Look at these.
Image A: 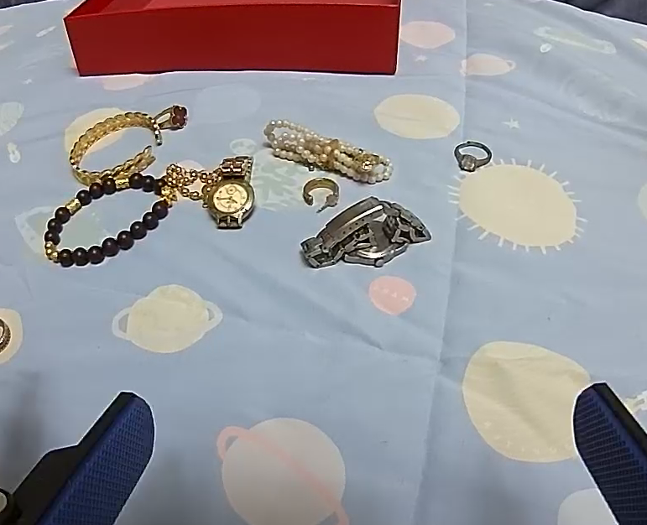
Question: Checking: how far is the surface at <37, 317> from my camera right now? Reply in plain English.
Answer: Roughly 20.7 cm from the viewpoint.

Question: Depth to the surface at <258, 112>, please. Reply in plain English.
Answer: The camera is 29.9 cm from the surface at <258, 112>.

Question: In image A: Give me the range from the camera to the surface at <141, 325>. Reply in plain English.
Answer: Somewhere near 20.4 cm.

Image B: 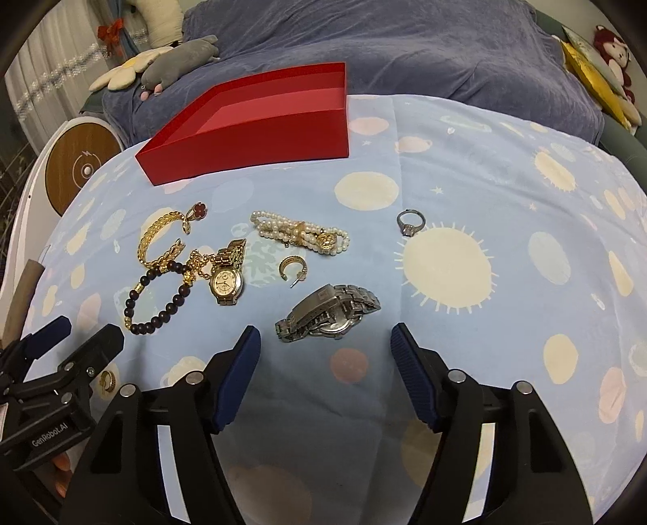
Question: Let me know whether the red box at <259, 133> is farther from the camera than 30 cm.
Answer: No.

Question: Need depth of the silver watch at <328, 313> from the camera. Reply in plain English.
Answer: I'd estimate 12.3 cm.

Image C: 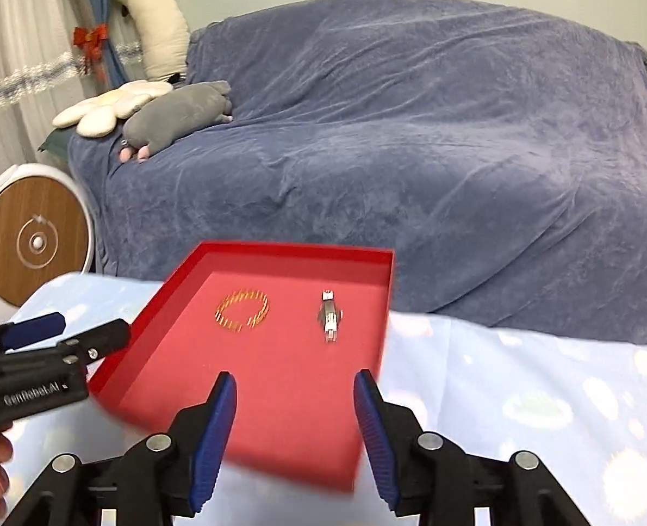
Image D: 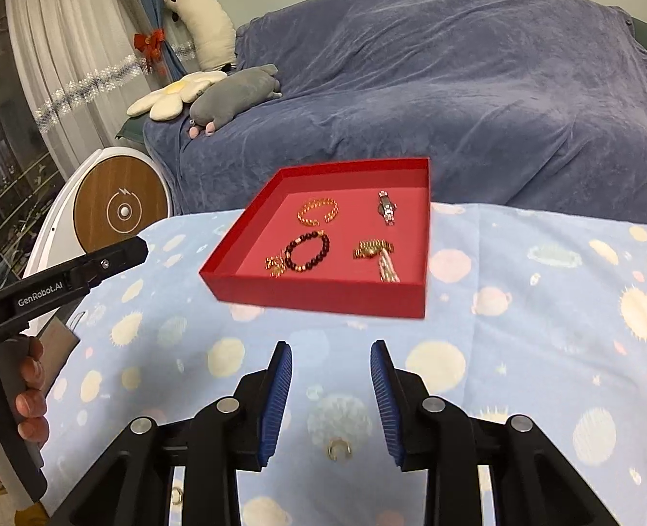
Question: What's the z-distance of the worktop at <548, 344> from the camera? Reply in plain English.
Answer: It's 19.6 cm away.

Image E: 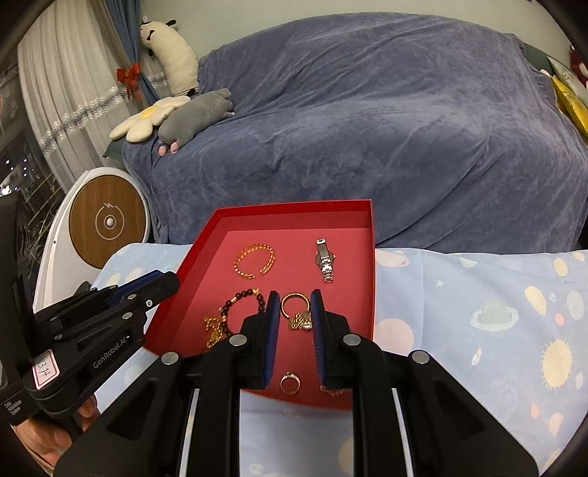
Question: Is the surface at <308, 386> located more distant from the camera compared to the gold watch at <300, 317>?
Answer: No.

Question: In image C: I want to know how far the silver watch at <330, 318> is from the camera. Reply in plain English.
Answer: Its depth is about 33.0 cm.

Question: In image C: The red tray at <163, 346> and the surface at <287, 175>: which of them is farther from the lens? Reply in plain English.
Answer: That's the surface at <287, 175>.

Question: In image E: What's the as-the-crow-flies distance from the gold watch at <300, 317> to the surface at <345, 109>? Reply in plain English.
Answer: Just about 73.3 cm.

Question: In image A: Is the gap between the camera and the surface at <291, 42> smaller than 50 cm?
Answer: Yes.

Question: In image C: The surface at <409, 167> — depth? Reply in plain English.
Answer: It's 70.4 cm away.

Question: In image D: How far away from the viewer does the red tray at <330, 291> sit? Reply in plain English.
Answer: Roughly 26.4 cm from the viewpoint.

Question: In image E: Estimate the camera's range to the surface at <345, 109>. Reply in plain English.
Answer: I'd estimate 69.2 cm.

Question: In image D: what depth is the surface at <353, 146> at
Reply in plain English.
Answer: I'd estimate 80.9 cm.

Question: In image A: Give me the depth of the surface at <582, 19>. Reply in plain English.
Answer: Roughly 38.1 cm from the viewpoint.

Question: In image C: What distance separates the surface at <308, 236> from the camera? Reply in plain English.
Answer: Depth: 81.8 cm.

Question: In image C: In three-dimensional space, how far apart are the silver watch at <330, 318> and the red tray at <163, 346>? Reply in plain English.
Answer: 18.5 cm

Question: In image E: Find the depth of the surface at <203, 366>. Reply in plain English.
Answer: Close to 6.2 cm.

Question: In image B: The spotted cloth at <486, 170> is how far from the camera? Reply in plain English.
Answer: It's 18.5 cm away.

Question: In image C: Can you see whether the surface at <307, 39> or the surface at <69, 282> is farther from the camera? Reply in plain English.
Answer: the surface at <307, 39>

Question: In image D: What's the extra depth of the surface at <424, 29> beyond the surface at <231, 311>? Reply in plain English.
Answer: 50.3 cm more distance.

